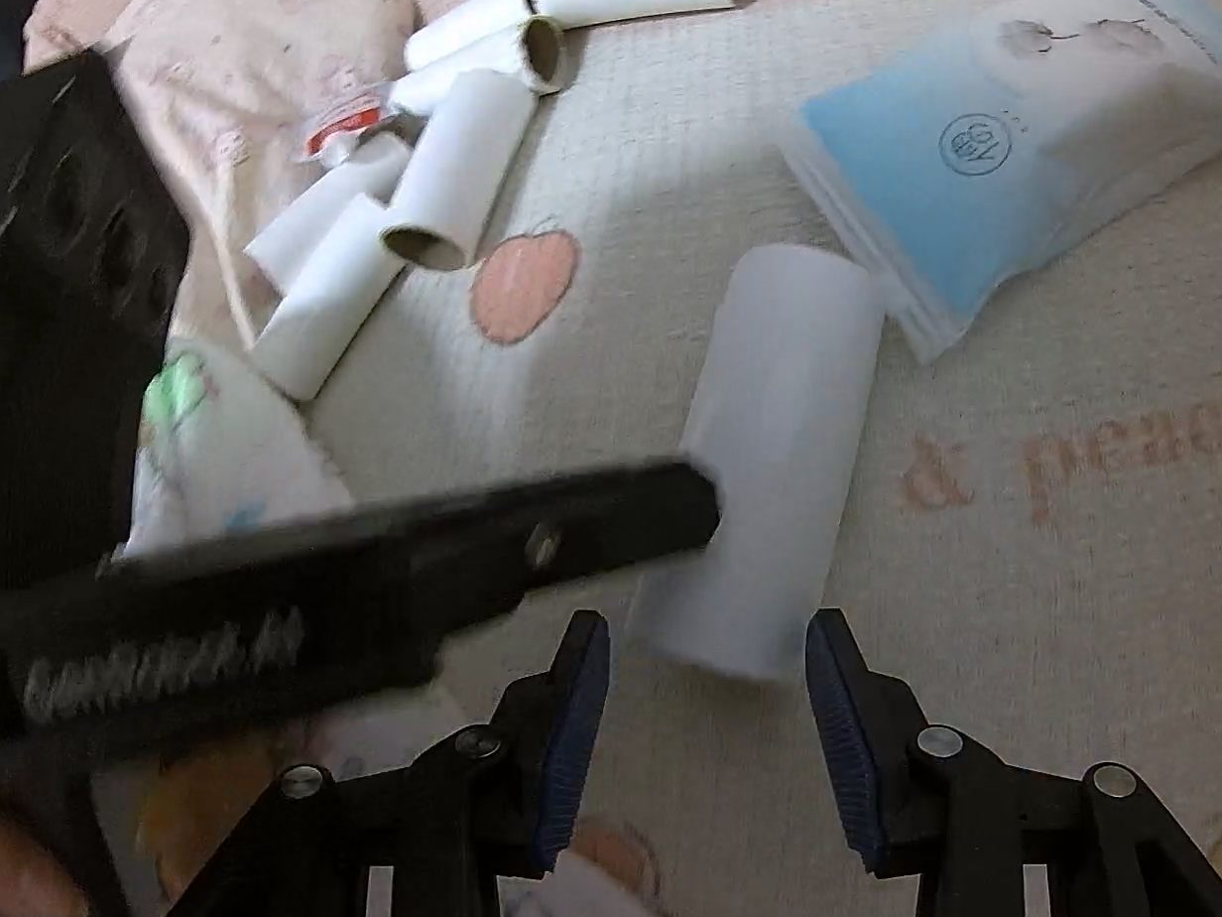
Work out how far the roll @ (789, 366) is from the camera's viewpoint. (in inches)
5.4 inches.
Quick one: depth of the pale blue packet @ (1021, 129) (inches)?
5.1 inches.
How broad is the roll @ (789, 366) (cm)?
4.0 centimetres.
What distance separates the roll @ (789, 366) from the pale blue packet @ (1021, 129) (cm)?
9.4 centimetres.
